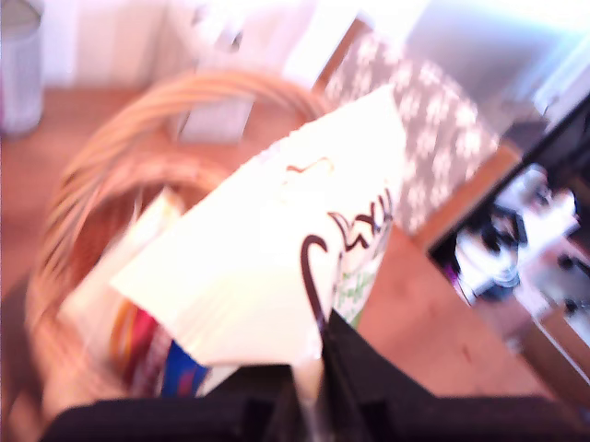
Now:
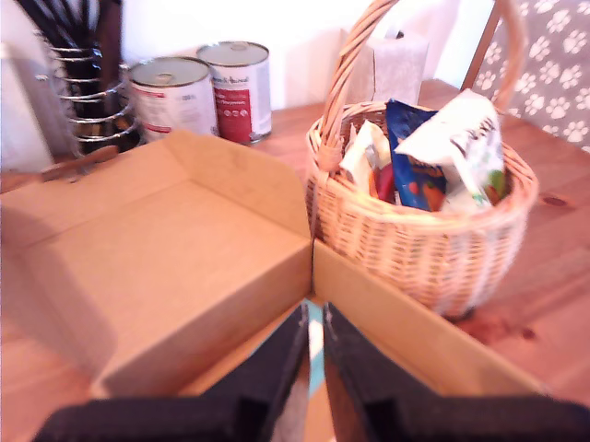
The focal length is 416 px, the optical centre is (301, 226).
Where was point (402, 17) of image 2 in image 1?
[247, 13]
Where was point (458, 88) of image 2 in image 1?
[296, 110]
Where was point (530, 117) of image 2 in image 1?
hidden
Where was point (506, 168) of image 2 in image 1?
hidden
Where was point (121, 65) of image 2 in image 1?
out of view
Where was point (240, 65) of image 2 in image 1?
out of view
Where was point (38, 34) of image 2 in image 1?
out of view
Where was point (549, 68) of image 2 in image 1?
hidden
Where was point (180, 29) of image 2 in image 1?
out of view
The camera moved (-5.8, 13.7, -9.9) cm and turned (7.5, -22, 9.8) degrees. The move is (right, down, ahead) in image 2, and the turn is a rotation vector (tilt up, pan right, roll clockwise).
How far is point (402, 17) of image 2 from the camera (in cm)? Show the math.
Same point in image 1: (247, 13)
Lens distortion: small
With the camera's turn undone = (247, 13) rotated by (-7.5, 22, -9.8) degrees = (377, 75)
Disparity in y = 75 - 17 = 58 px
Pixels from centre = 75 - 226 = -151 px
Depth = (focal length * move down - pixels from centre * move ahead) / disparity = (416 * 13.7 - (-151) * (-9.9)) / 58 = (5699.2 - 1494.9) / 58 = 4204.3 / 58 = 72.5 cm
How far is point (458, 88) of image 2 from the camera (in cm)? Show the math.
Same point in image 1: (296, 110)
Lens distortion: small
With the camera's turn undone = (296, 110) rotated by (-7.5, 22, -9.8) degrees = (444, 150)
Disparity in y = 150 - 88 = 62 px
Pixels from centre = 150 - 226 = -76 px
Depth = (focal length * move down - pixels from centre * move ahead) / disparity = (416 * 13.7 - (-76) * (-9.9)) / 62 = (5699.2 - 752.4) / 62 = 4946.8 / 62 = 79.8 cm
